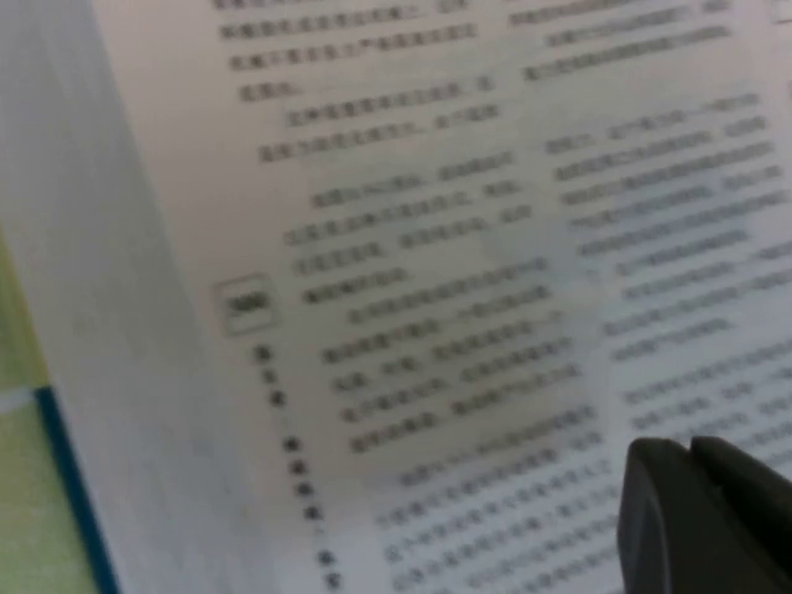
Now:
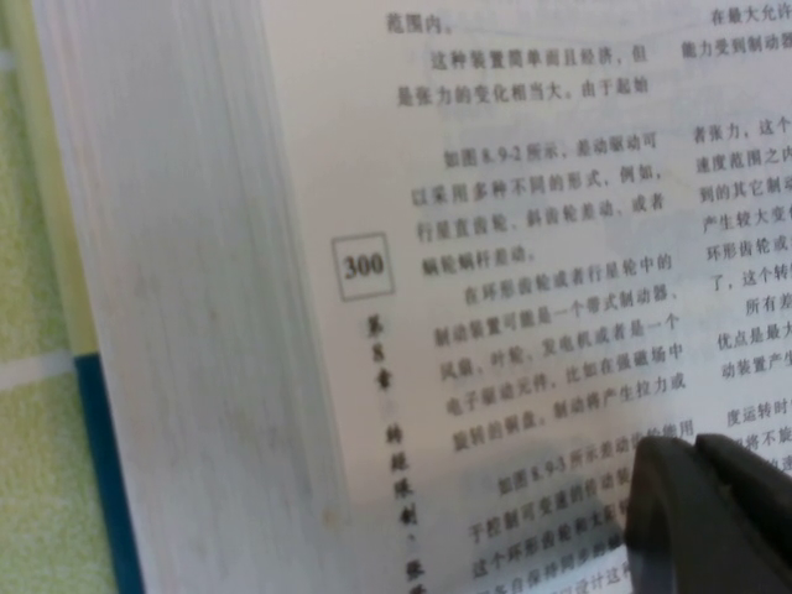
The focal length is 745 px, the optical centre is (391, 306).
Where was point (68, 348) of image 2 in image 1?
[27, 383]
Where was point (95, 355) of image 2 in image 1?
[49, 388]
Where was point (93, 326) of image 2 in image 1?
[46, 362]
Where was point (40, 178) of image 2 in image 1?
out of view
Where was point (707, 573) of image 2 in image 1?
on the gripper
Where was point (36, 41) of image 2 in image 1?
out of view
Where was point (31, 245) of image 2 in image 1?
out of view
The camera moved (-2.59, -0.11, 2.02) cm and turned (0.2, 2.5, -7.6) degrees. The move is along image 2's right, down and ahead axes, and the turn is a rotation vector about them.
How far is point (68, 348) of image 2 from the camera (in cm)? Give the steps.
Match in image 1: (27, 383)
Lens distortion: small
Without the rotation = (27, 383) rotated by (-0.2, -2.5, 7.6) degrees = (-22, 335)
Parallax in x = -22 - 68 = -90 px
Pixels from centre = -22 - 391 = -413 px
Depth = (focal length * move right - pixels from centre * move ahead) / parallax = (745 * (-2.59) - (-413) * 2.02) / (-90) = (-1929.55 - (-834.26)) / (-90) = -1095.29 / (-90) = 12.2 cm
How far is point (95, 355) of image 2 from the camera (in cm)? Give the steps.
Match in image 1: (49, 388)
Lens distortion: small
Without the rotation = (49, 388) rotated by (-0.2, -2.5, 7.6) degrees = (1, 343)
Parallax in x = 1 - 95 = -94 px
Pixels from centre = 1 - 391 = -390 px
Depth = (focal length * move right - pixels from centre * move ahead) / parallax = (745 * (-2.59) - (-390) * 2.02) / (-94) = (-1929.55 - (-787.8)) / (-94) = -1141.75 / (-94) = 12.1 cm
